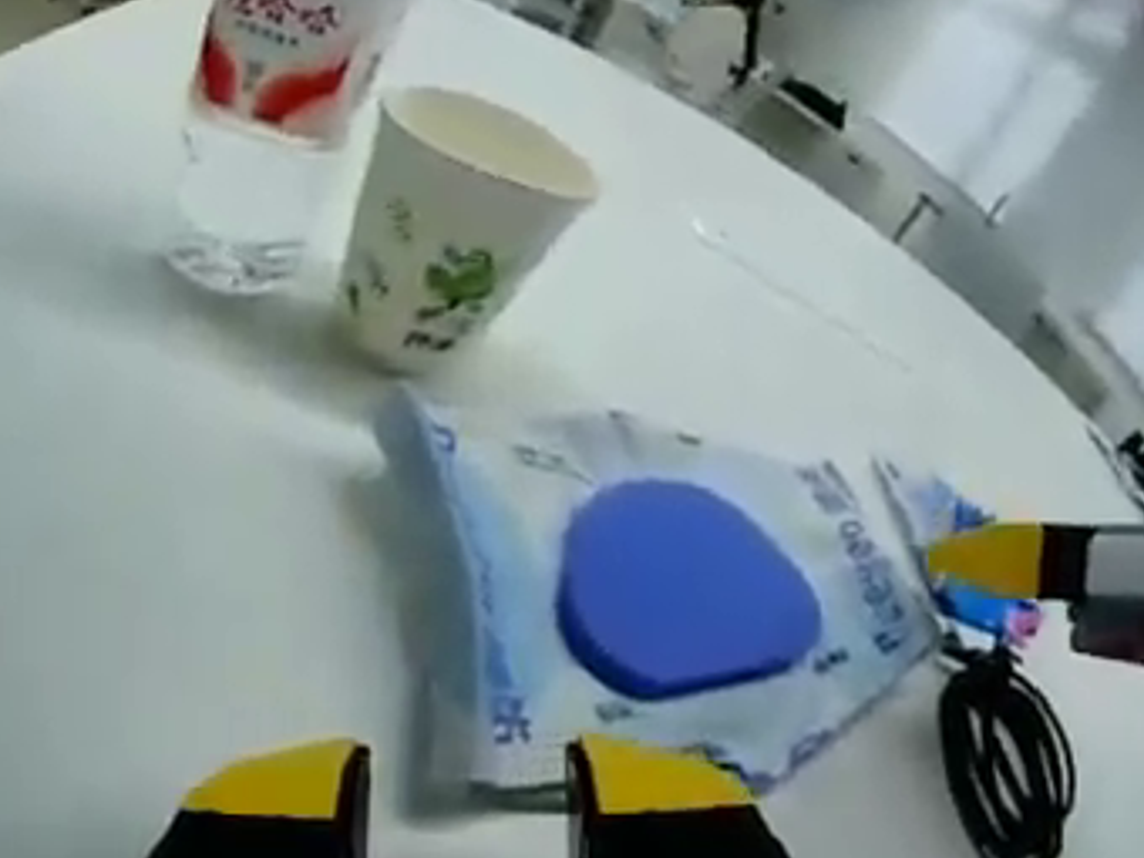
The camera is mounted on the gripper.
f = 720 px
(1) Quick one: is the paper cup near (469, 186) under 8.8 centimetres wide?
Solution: Yes
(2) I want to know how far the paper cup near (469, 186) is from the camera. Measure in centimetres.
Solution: 18.5 centimetres
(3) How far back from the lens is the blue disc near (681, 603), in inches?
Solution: 8.1 inches
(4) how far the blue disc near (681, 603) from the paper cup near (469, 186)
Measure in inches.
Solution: 5.4 inches
